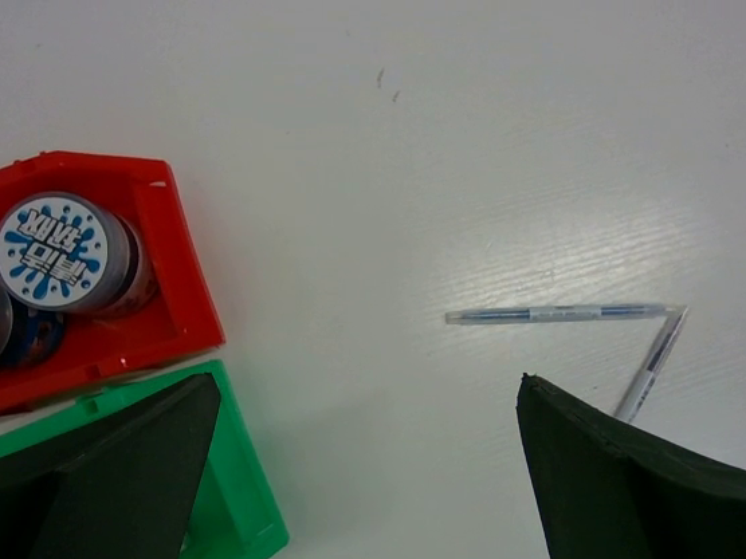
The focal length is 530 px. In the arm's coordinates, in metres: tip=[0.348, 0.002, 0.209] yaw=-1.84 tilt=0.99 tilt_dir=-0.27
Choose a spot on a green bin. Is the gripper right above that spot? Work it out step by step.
Green bin: pixel (240, 496)
Going straight down, the gripper lands at: (375, 385)
Offset right in the picture ≈ -0.078 m
Offset up in the picture ≈ -0.063 m
Picture right, in the arm's axes = (cos(yaw), sin(yaw)) = (cos(-1.84), sin(-1.84)) = (-0.266, -0.964)
Picture up, in the arm's axes = (-sin(yaw), cos(yaw)) = (0.964, -0.266)
Move = offset right × picture right + offset up × picture up = -0.078 × (-0.266, -0.964) + (-0.063) × (0.964, -0.266) = (-0.040, 0.092) m
New position = tip + move = (0.348, 0.002) + (-0.040, 0.092) = (0.308, 0.094) m
Distance to move = √((-0.040)² + 0.092²) = 0.100 m
Lined up (within 0.02 m)? 0.100 ≥ 0.02, so no
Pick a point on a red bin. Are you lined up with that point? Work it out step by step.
Red bin: pixel (153, 254)
Going straight down, the gripper lands at: (375, 385)
Offset right in the picture ≈ -0.127 m
Offset up in the picture ≈ 0.076 m
Picture right, in the arm's axes = (cos(yaw), sin(yaw)) = (cos(-1.84), sin(-1.84)) = (-0.266, -0.964)
Picture up, in the arm's axes = (-sin(yaw), cos(yaw)) = (0.964, -0.266)
Move = offset right × picture right + offset up × picture up = -0.127 × (-0.266, -0.964) + 0.076 × (0.964, -0.266) = (0.107, 0.102) m
New position = tip + move = (0.348, 0.002) + (0.107, 0.102) = (0.455, 0.104) m
Distance to move = √(0.107² + 0.102²) = 0.148 m
Lined up (within 0.02 m)? 0.148 ≥ 0.02, so no
